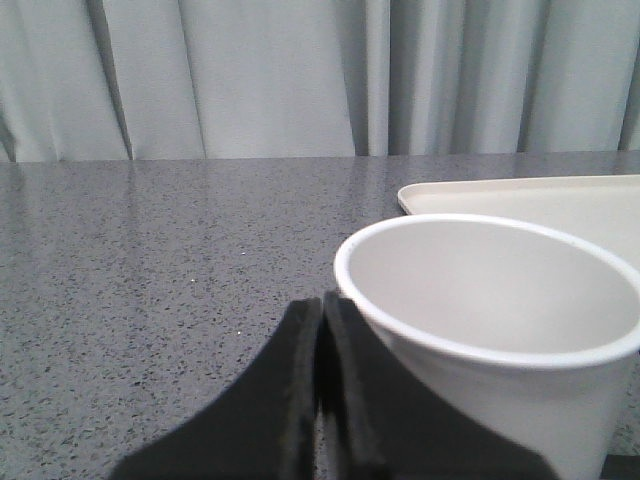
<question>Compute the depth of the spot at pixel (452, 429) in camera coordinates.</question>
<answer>About 6.4 cm</answer>
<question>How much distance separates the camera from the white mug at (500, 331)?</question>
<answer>About 17.3 cm</answer>
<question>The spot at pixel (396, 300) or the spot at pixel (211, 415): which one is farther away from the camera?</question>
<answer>The spot at pixel (396, 300)</answer>
